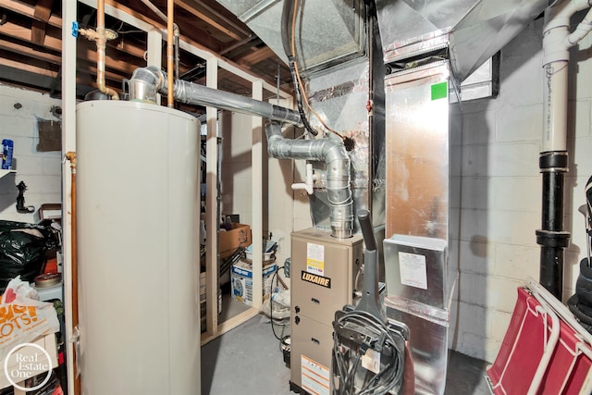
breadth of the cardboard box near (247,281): 0.36m
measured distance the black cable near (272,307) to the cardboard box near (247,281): 0.33m
